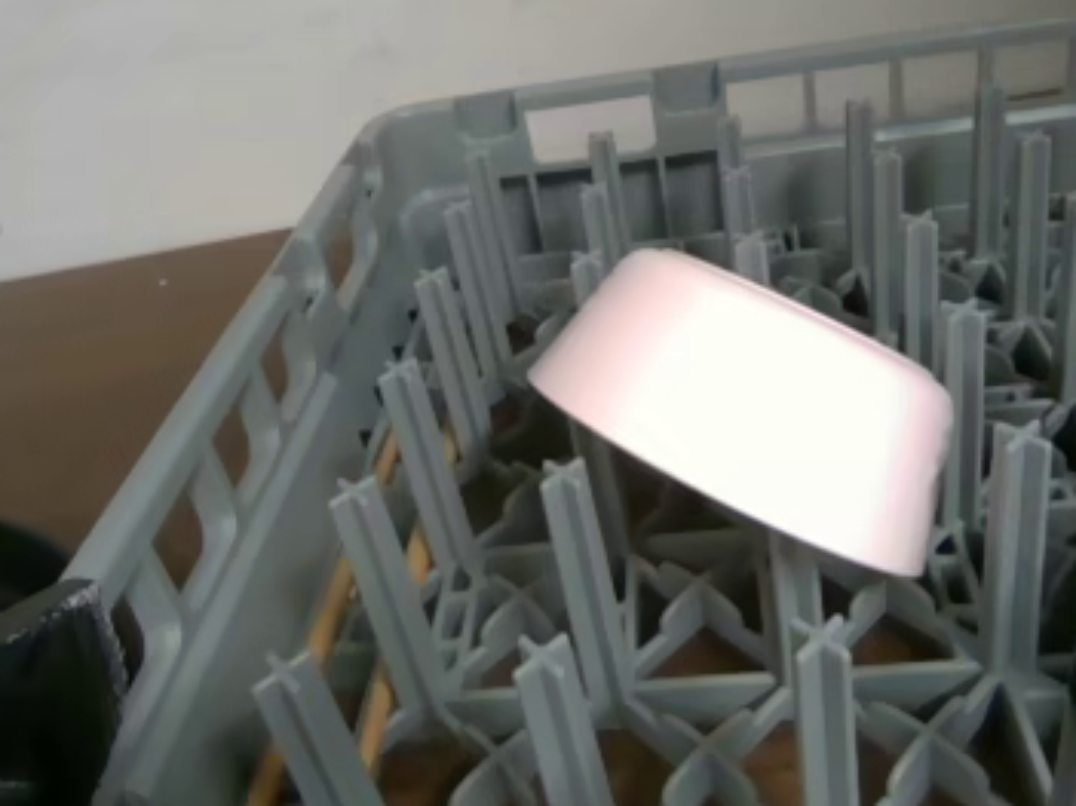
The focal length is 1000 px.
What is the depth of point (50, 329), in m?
0.57
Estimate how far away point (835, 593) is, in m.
0.30
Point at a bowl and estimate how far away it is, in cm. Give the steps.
Pixel: (737, 387)
Endpoints: (580, 313), (936, 491)
Apparent span = √((936 − 580)² + (491 − 313)²) = 398 px
Real span ≈ 10.3 cm
Depth = focal length × real span / apparent span = 1000 × 10.3 / 398 = 25.9 cm
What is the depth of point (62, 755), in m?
0.09
